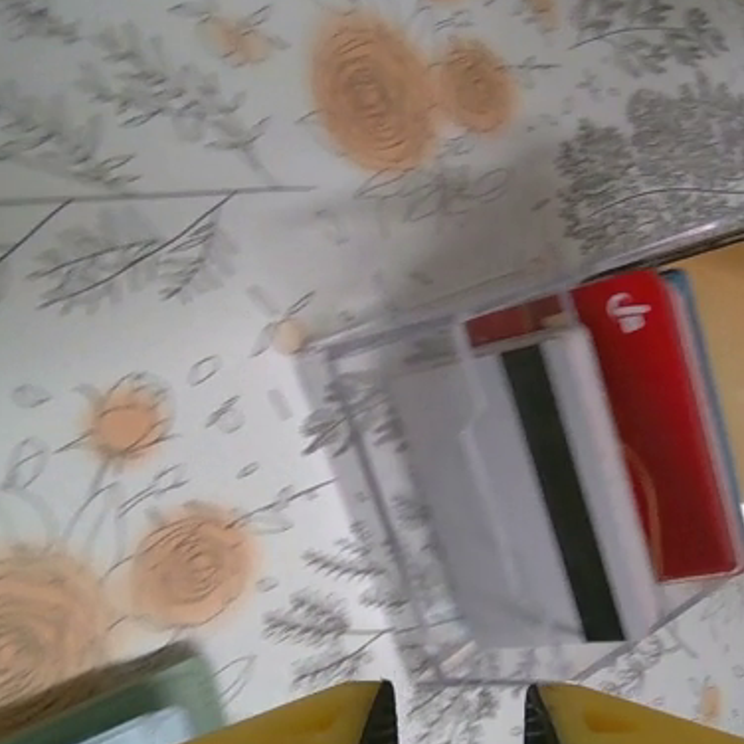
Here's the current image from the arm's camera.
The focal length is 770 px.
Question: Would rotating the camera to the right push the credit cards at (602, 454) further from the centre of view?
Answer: no

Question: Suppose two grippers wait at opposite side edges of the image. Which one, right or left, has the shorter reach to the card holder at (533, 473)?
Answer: right

